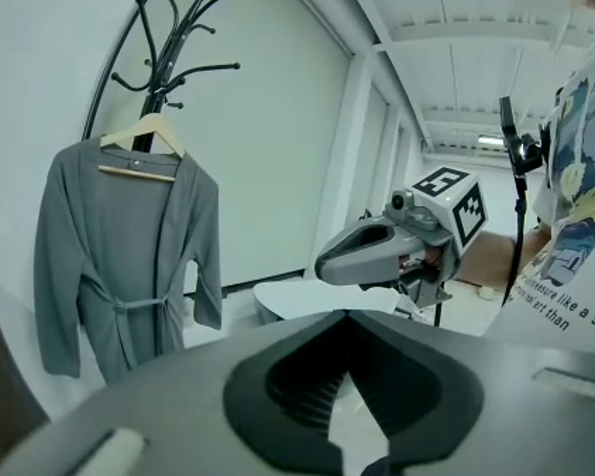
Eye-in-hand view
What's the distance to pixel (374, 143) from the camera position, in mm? Pixel (374, 143) has a depth from the camera of 2177 mm.
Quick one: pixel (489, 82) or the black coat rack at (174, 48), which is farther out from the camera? Depth comparison of the black coat rack at (174, 48) and pixel (489, 82): the farther is pixel (489, 82).
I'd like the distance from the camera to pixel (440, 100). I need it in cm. Pixel (440, 100) is at a depth of 204.5 cm.
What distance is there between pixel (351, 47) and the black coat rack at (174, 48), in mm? Pixel (351, 47) and the black coat rack at (174, 48) are 1705 mm apart.
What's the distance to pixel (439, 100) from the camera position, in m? Looking through the camera, pixel (439, 100) is about 2.054 m away.
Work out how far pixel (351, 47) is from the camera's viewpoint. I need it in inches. Measured from the camera, pixel (351, 47) is 55.3 in away.
